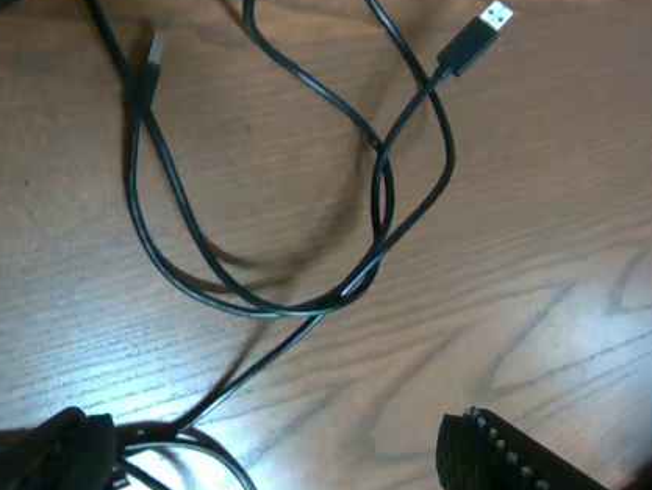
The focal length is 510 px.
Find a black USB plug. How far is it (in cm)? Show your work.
Location: (471, 41)
Opposite edges: (441, 74), (505, 5)
Size in the image = sqrt((505 - 441)^2 + (74 - 5)^2) = 94 px
True size ≈ 4.7 cm
Distance from the camera = focal length * true size / size in the image = 510 * 4.7 / 94 = 25.5 cm
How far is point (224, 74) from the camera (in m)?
0.235
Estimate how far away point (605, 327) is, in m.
0.380
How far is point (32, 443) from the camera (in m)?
0.079
